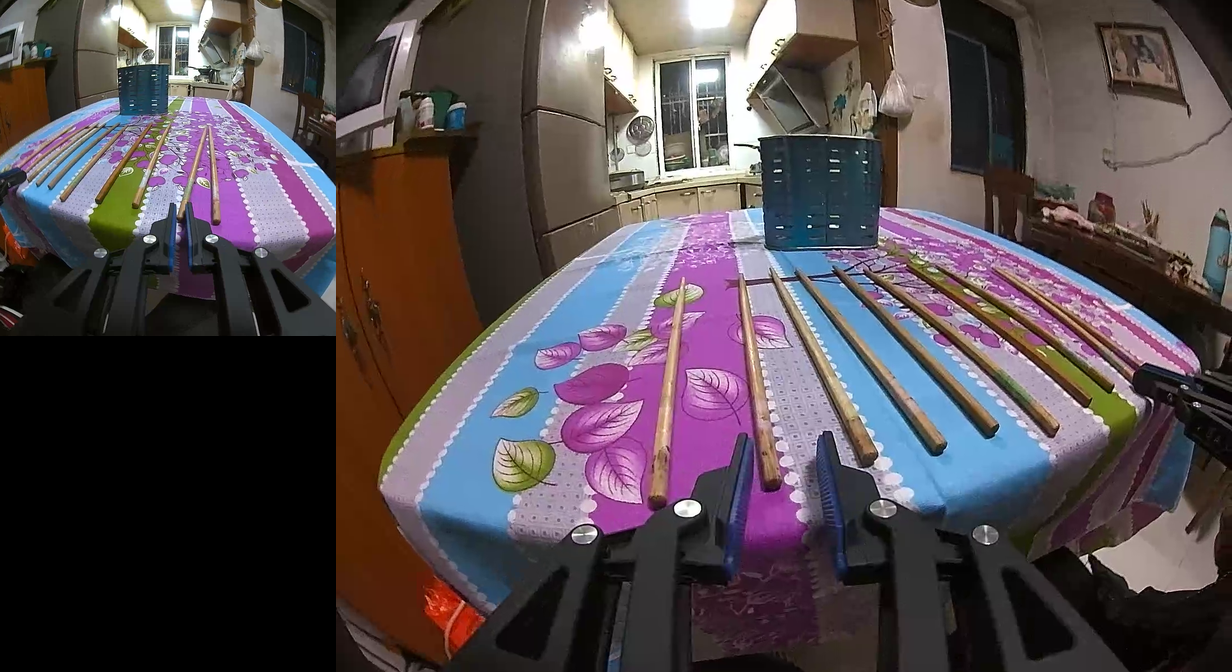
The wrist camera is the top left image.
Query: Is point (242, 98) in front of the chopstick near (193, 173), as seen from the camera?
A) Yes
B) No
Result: B) No
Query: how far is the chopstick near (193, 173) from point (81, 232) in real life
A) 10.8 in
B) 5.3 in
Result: B) 5.3 in
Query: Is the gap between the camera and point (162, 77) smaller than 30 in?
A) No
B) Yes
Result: B) Yes
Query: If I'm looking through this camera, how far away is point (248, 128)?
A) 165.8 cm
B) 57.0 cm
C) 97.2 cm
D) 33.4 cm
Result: D) 33.4 cm
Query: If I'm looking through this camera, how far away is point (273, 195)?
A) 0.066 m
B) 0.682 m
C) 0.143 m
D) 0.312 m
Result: C) 0.143 m
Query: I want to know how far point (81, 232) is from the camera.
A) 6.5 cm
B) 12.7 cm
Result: B) 12.7 cm
